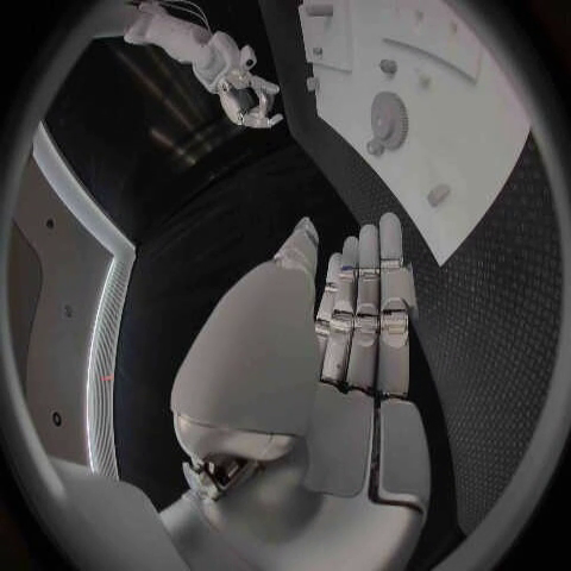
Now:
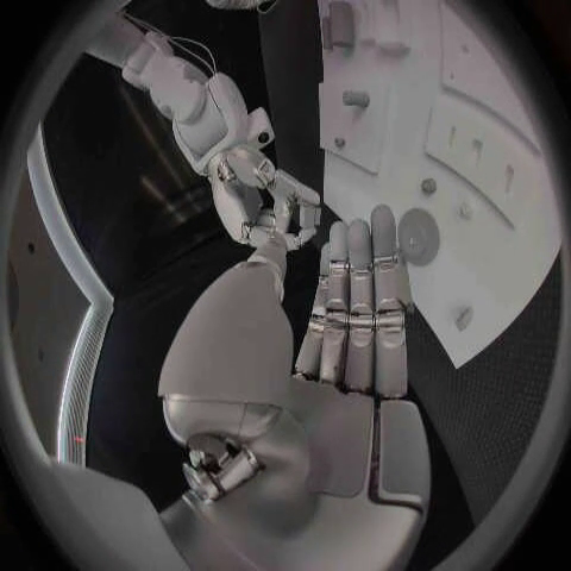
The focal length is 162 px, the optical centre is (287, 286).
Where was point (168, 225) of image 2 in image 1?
[179, 169]
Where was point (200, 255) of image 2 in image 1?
[214, 192]
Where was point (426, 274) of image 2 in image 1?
[399, 157]
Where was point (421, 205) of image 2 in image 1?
[386, 87]
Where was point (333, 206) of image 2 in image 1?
[324, 115]
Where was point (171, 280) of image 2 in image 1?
[187, 219]
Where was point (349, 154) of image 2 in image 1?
[327, 60]
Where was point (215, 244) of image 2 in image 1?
[228, 180]
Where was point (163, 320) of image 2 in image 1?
[181, 256]
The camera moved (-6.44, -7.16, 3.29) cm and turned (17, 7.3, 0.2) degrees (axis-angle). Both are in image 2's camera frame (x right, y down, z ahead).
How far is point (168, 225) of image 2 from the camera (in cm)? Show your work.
Match in image 1: (179, 169)
Lens distortion: too large to triangulate
Depth ≈ 122.1 cm
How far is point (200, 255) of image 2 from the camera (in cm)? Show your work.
Match in image 1: (214, 192)
Lens distortion: too large to triangulate
Depth ≈ 140.4 cm
